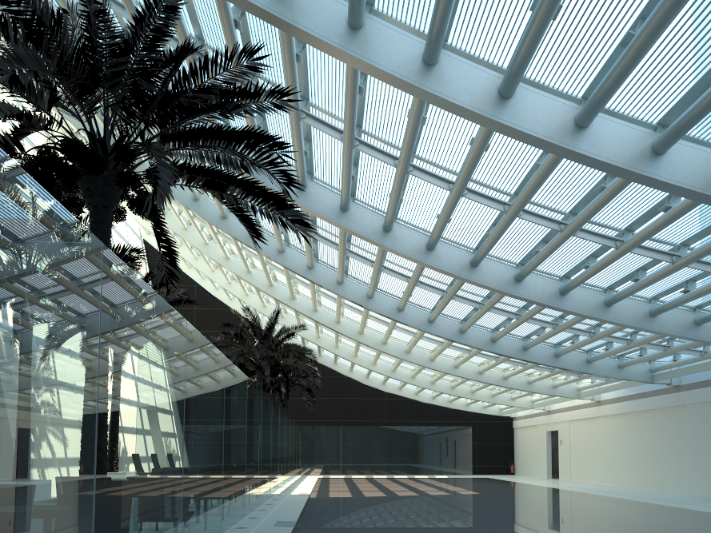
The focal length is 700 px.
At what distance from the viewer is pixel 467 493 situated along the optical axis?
2061 centimetres

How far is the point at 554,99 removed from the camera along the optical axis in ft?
28.2

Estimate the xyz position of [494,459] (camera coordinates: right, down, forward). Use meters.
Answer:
(7.75, 10.61, 37.45)

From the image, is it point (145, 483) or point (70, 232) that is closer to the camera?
point (70, 232)

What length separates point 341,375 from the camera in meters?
38.4

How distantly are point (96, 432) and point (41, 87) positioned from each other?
4853 mm

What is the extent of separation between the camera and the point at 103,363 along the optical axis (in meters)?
4.89

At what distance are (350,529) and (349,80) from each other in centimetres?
668

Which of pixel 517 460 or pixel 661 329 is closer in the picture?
pixel 661 329

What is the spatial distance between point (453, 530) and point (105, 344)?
296 inches

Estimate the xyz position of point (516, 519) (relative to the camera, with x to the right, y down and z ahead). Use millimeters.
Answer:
(2999, 4670, 12324)

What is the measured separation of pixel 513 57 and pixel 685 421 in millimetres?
15438

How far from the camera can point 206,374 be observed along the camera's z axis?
29.2 ft

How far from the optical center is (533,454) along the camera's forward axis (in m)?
34.1

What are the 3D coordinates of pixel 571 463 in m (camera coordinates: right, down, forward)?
(9.22, 8.29, 28.58)

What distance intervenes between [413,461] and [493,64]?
98.7 ft

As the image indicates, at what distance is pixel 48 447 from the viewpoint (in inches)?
152

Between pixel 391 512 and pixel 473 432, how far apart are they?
2499cm

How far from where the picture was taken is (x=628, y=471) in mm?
23021

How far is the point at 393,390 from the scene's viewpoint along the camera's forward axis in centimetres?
3775

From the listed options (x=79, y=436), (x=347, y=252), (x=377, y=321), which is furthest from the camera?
(x=377, y=321)

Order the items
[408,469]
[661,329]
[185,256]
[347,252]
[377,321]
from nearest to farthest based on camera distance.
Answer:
1. [661,329]
2. [347,252]
3. [377,321]
4. [185,256]
5. [408,469]

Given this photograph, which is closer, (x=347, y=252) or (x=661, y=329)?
(x=661, y=329)
